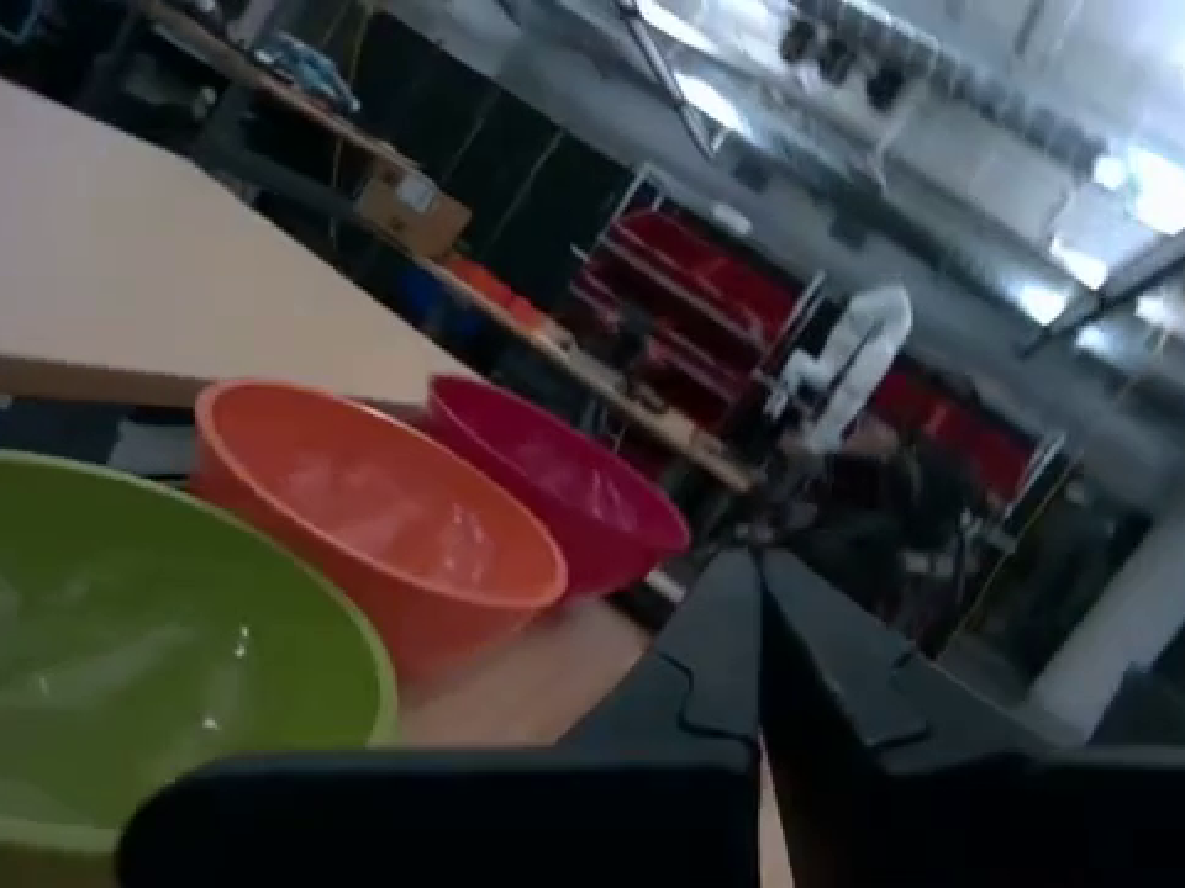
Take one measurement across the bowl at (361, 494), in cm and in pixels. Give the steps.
Actual size ≈ 21.3 cm
Edges: (233, 383), (509, 636)
Size in pixels = √((509 − 233)² + (636 − 383)²) = 374 px
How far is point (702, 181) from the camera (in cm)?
447.7
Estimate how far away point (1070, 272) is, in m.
4.101
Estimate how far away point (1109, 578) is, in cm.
440.2
